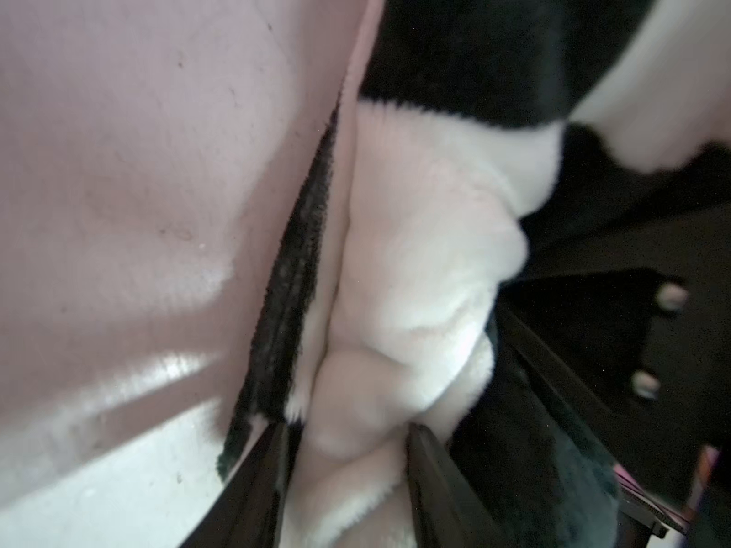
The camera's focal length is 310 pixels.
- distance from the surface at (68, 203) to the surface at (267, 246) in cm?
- about 4.7 centimeters
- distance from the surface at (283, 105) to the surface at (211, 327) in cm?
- about 6.4 centimeters
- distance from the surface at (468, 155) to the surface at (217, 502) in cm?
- about 9.1 centimeters
